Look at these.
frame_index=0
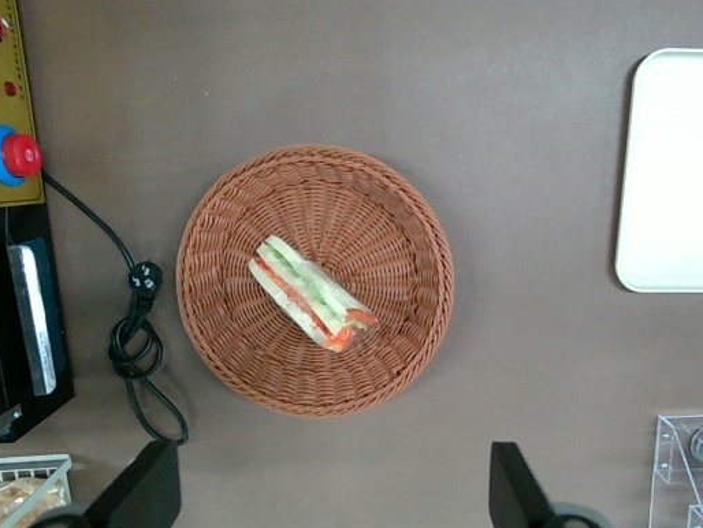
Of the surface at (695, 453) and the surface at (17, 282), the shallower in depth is the surface at (17, 282).
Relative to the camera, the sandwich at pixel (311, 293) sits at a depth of 52.2 cm.
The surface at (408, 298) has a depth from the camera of 60.3 cm.
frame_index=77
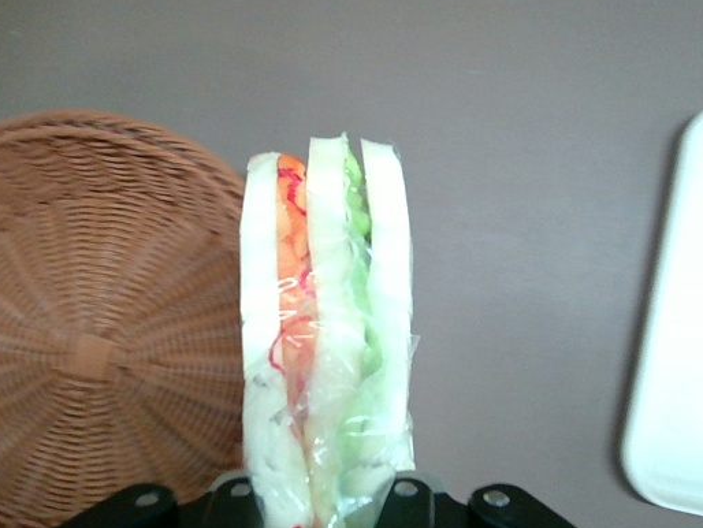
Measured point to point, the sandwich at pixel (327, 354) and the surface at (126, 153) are 24.8 cm apart.
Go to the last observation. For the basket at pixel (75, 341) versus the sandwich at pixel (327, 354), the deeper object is the basket.
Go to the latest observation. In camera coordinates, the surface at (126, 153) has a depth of 32.0 cm.
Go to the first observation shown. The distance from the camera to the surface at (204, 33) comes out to 57.8 cm.
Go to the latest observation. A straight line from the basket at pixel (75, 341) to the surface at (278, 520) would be 28.5 cm long.
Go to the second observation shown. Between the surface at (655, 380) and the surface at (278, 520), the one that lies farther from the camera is the surface at (655, 380).
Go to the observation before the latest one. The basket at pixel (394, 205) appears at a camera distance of 57.0 cm.
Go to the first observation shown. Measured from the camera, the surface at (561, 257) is 60.2 cm away.
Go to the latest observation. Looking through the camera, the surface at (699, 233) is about 33.8 cm away.
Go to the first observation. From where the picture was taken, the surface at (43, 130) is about 60.1 cm away.
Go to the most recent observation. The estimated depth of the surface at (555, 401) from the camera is 33.7 cm.
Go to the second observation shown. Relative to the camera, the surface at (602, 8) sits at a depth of 35.8 cm.
